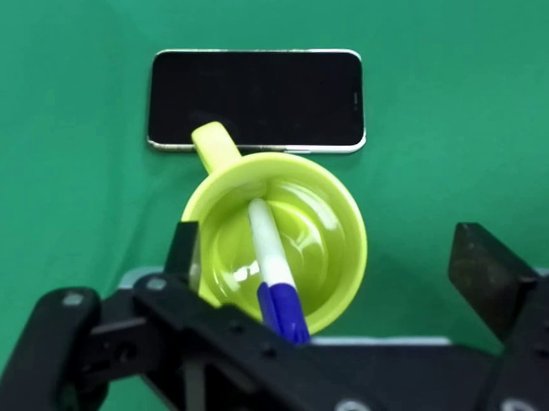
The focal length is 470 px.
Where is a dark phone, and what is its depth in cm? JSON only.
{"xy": [257, 98], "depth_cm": 32.1}
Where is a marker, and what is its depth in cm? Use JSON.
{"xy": [270, 251], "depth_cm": 23.1}
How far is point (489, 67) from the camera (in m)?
0.327
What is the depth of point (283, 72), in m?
0.325
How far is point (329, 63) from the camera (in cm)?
32.6
